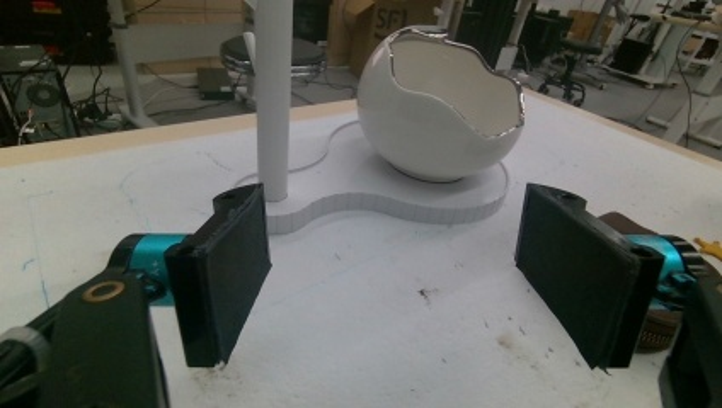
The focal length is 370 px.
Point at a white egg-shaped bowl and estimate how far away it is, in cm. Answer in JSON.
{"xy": [440, 106], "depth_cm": 24.4}
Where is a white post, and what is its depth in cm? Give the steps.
Position in the image: (275, 126)
Edges: (257, 100), (291, 101)
Size in pixels = sqrt((291 - 257)**2 + (101 - 100)**2) = 34 px
Actual size ~ 2.0 cm
Depth = focal length * actual size / size in pixels = 370 * 2.0 / 34 = 21.8 cm
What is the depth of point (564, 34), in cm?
308.6
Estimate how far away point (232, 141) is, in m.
0.344
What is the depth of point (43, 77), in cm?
118.0
